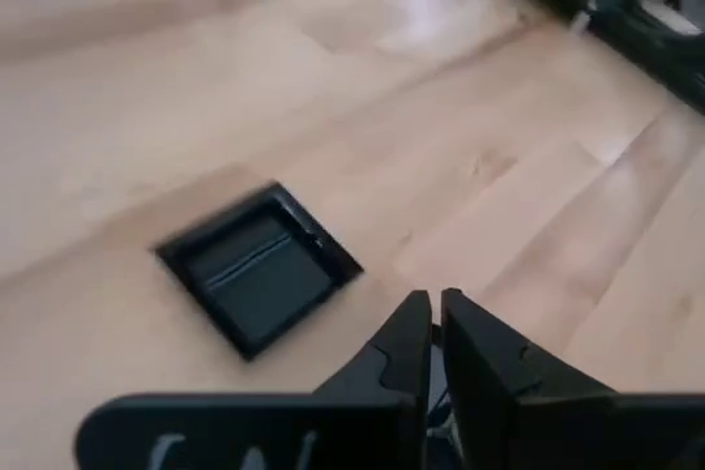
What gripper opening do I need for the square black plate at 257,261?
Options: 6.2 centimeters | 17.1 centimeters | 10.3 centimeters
6.2 centimeters
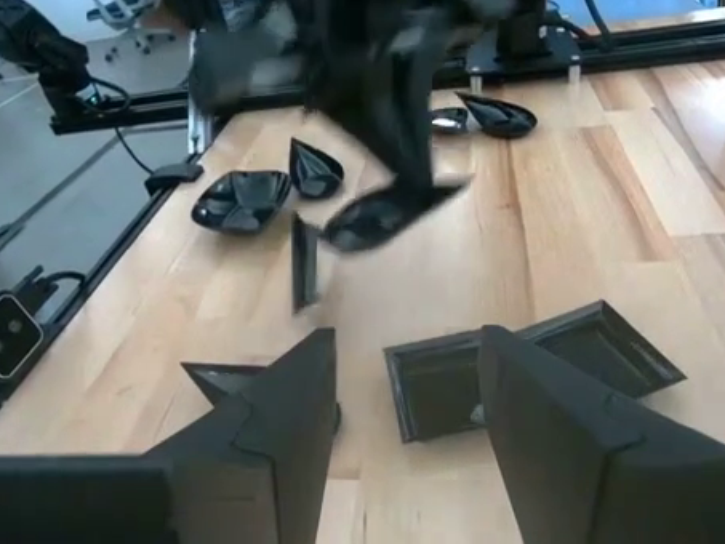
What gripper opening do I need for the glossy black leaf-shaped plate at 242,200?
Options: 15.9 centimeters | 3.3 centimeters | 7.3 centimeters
7.3 centimeters
